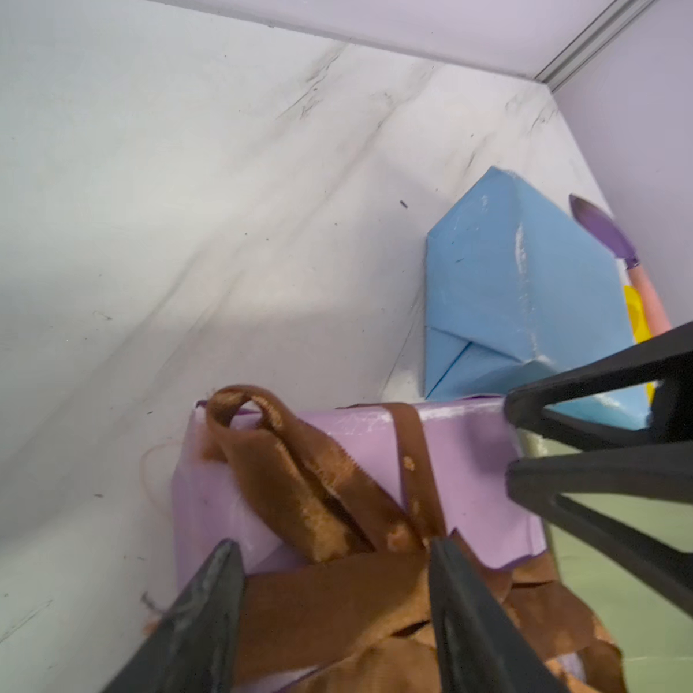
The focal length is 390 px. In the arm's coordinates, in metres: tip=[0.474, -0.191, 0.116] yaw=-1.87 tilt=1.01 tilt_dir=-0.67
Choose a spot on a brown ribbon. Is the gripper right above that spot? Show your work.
Brown ribbon: at (337, 614)
Spot straight below the gripper: (327, 560)
Error right in the picture: about 0.004 m
Error up in the picture: about -0.011 m
Picture right, in the arm's axes = (cos(yaw), sin(yaw)) = (cos(-1.87), sin(-1.87)) = (-0.295, -0.956)
Picture up, in the arm's axes = (-sin(yaw), cos(yaw)) = (0.956, -0.295)
Move = error right * picture right + error up * picture up = 0.004 * (-0.295, -0.956) + (-0.011) * (0.956, -0.295) = (-0.012, -0.001) m
New position = tip + move = (0.474, -0.191) + (-0.012, -0.001) = (0.462, -0.192) m
Distance to move = sqrt((-0.012)^2 + (-0.001)^2) = 0.012 m
Lined up (within 0.02 m)? 0.012 < 0.02, so yes
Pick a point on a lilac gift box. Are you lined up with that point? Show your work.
Lilac gift box: at (472, 439)
Spot straight below the gripper: (327, 560)
Error right in the picture: about 0.072 m
Error up in the picture: about 0.039 m
Picture right, in the arm's axes = (cos(yaw), sin(yaw)) = (cos(-1.87), sin(-1.87)) = (-0.295, -0.956)
Picture up, in the arm's axes = (-sin(yaw), cos(yaw)) = (0.956, -0.295)
Move = error right * picture right + error up * picture up = 0.072 * (-0.295, -0.956) + 0.039 * (0.956, -0.295) = (0.016, -0.080) m
New position = tip + move = (0.474, -0.191) + (0.016, -0.080) = (0.490, -0.271) m
Distance to move = sqrt(0.016^2 + (-0.080)^2) = 0.082 m
Lined up (within 0.02 m)? 0.082 >= 0.02, so no
